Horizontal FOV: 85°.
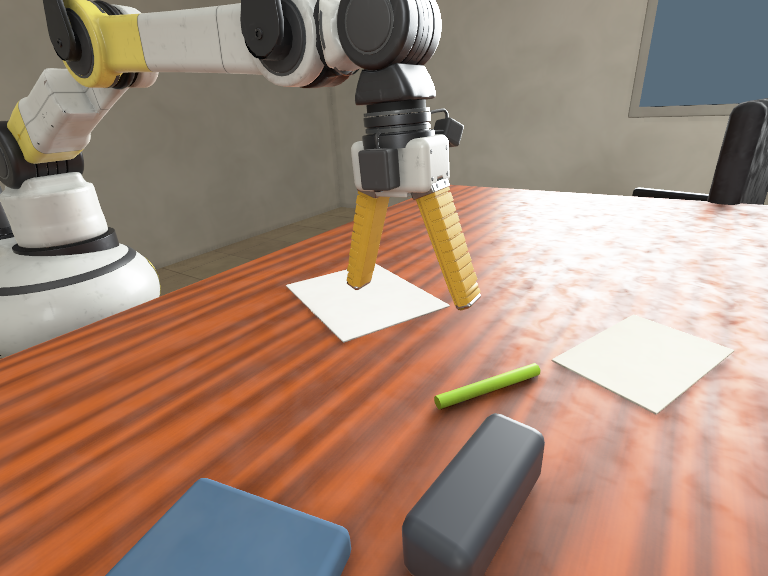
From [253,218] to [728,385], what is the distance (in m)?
3.762

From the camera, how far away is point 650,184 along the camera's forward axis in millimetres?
3049

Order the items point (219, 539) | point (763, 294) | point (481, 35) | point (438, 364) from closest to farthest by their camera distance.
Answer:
point (219, 539)
point (438, 364)
point (763, 294)
point (481, 35)

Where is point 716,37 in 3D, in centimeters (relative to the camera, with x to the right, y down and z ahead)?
(204.8, -154.3, 257.6)

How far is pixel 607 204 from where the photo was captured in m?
1.285

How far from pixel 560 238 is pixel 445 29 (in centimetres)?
317.6

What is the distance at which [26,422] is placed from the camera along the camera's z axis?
0.487 metres

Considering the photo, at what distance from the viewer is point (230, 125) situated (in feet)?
11.301

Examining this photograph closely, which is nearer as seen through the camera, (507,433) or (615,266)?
(507,433)

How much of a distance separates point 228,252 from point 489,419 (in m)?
3.397

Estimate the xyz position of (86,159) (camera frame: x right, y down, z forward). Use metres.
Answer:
(-1.889, -0.816, 2.656)

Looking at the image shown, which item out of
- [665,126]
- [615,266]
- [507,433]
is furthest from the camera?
[665,126]

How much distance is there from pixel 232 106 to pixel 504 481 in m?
3.758

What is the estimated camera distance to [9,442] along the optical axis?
18.05 inches

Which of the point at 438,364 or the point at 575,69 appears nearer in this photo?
the point at 438,364

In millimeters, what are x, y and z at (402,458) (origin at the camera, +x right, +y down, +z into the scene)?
(18, 167, 410)

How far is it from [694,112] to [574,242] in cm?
262.1

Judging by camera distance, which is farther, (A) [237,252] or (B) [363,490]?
(A) [237,252]

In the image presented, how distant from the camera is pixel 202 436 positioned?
1.483 ft

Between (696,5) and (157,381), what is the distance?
11.598 feet

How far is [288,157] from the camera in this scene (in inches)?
158.13

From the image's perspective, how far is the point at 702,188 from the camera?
288.8 centimetres

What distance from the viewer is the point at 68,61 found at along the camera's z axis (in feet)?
1.828
